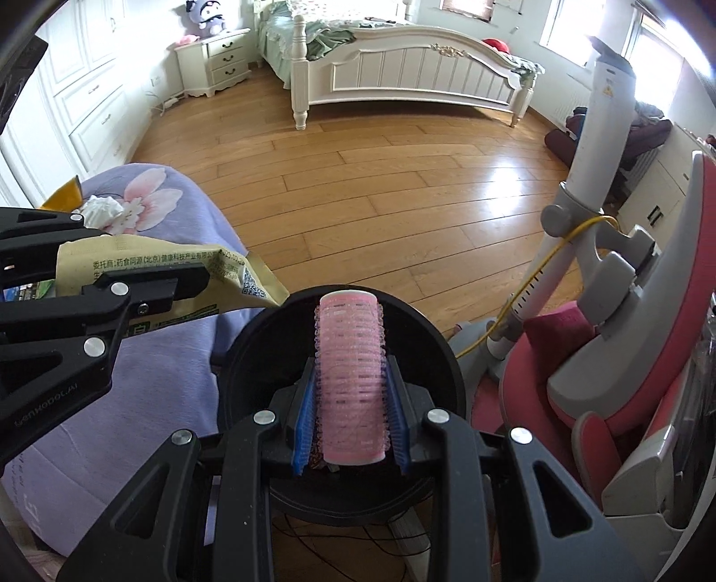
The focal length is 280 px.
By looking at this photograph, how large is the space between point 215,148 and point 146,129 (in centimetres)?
103.5

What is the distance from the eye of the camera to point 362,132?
4.341ft

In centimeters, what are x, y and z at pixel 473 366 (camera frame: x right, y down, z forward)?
(30.0, 16.6, 61.4)

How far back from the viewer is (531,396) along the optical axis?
32.0 centimetres

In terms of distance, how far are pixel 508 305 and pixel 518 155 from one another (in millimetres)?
1676

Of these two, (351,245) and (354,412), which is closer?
(354,412)

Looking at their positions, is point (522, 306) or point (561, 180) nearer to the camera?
point (522, 306)

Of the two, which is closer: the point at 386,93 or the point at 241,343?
the point at 241,343

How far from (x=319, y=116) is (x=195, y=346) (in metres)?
1.68

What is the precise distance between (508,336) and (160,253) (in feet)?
2.00

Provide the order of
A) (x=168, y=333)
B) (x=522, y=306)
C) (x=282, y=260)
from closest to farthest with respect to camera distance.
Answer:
(x=168, y=333), (x=522, y=306), (x=282, y=260)

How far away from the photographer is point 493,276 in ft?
2.96

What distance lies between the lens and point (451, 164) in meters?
1.23

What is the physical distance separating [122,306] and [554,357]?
0.46 m

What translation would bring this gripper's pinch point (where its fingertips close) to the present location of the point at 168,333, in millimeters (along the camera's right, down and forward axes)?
(-138, -10, 44)

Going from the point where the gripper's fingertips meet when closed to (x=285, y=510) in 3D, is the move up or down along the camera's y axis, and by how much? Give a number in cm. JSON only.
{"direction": "down", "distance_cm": 17.0}

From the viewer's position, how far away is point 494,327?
0.45m

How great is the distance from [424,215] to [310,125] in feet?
2.94

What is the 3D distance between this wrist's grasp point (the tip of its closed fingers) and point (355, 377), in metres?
0.03

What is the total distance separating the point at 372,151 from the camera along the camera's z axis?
4.012 ft

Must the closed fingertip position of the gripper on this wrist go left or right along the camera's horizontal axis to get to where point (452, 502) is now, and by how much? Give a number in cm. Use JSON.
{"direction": "right", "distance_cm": 2.1}

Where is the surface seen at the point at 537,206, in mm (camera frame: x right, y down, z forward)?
(1000, -494, 1167)

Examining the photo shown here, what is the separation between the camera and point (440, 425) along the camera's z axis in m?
0.07

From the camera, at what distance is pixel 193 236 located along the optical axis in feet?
0.72

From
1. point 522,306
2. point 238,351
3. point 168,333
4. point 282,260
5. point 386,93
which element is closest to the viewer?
point 168,333

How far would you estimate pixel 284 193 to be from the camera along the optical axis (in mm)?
1026

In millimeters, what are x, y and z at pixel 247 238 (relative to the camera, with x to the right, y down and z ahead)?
(-360, -210, 901)
